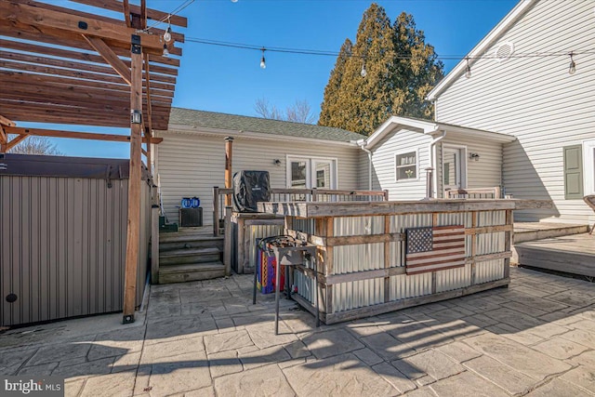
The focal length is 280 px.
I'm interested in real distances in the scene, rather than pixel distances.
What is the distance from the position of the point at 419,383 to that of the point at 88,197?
366 centimetres

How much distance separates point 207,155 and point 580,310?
7.91 meters

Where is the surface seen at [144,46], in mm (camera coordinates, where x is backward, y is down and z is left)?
(-3035, -1632, 1636)

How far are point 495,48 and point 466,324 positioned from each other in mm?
9951

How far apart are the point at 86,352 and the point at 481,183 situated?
31.0ft

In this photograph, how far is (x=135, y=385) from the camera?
6.48 feet

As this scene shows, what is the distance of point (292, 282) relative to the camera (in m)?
3.76

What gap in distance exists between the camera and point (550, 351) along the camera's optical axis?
2377 mm

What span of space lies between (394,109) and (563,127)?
1148 cm

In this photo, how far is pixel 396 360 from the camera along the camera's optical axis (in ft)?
7.47

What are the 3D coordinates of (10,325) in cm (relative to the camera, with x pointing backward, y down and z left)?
(-293, 132, 296)

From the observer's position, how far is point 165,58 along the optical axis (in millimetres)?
3699

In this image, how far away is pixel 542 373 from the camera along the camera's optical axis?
2.08m

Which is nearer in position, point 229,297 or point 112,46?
point 112,46

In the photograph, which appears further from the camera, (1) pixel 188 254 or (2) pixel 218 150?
(2) pixel 218 150

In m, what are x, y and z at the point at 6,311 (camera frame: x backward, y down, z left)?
(-2.90, 1.16, 2.97)

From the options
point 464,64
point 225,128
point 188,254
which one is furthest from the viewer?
point 464,64

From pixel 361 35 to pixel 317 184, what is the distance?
14.9 metres

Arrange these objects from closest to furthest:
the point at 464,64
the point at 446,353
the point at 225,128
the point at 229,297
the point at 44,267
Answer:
the point at 446,353 → the point at 44,267 → the point at 229,297 → the point at 225,128 → the point at 464,64

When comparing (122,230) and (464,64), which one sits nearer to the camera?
(122,230)

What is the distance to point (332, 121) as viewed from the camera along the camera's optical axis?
68.3ft

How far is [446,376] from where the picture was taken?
2.07 metres

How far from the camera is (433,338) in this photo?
2.62 metres
